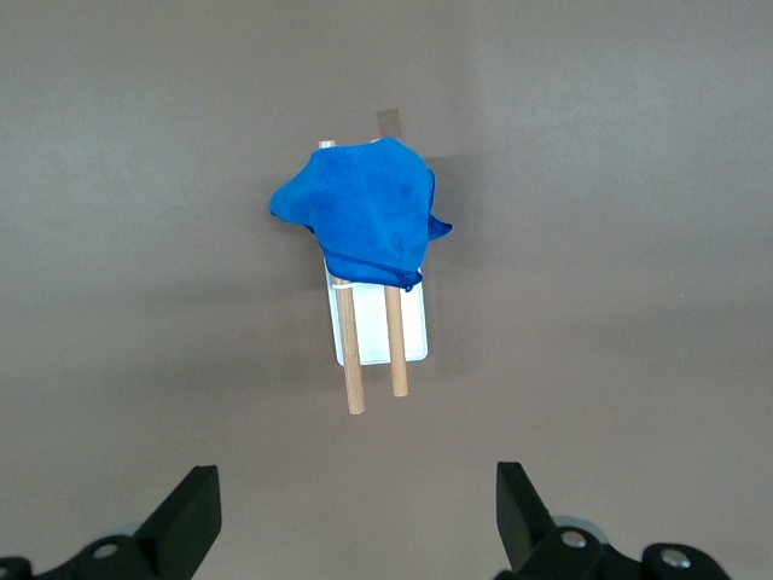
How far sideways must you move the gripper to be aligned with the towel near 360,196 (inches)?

left: 0.5 in

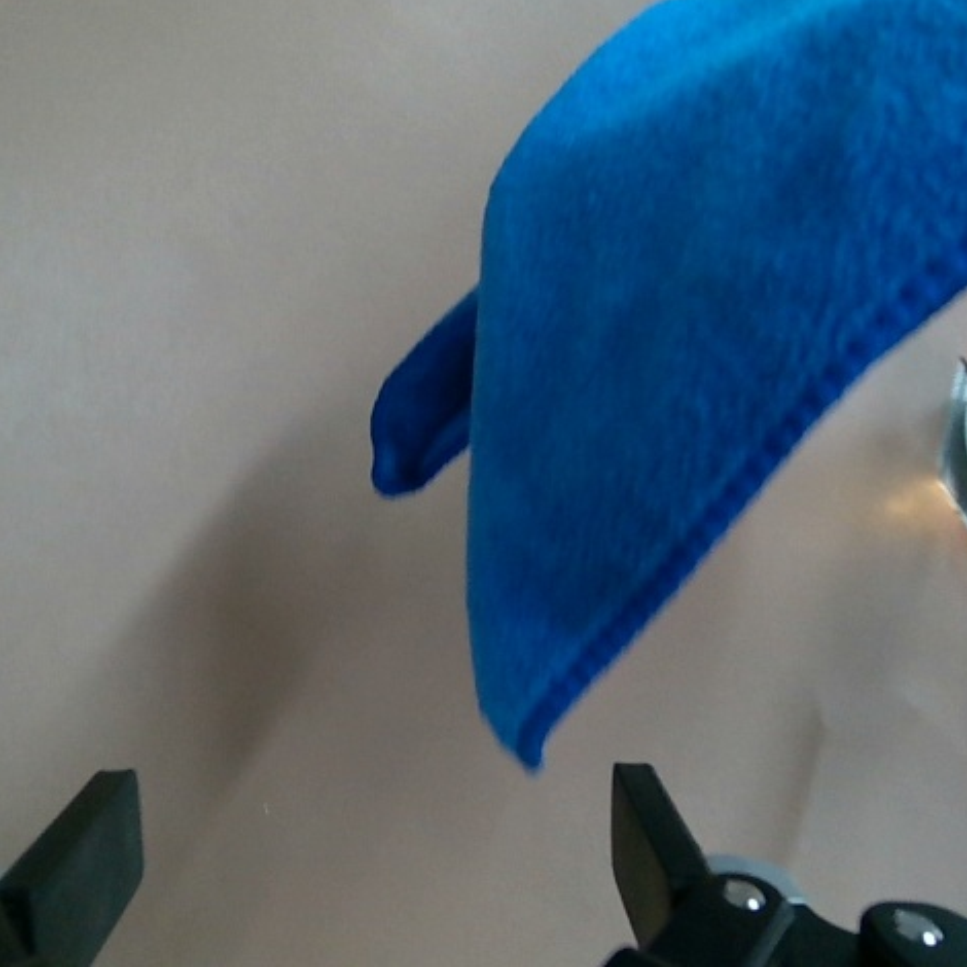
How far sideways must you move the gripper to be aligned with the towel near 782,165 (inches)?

right: 2.5 in

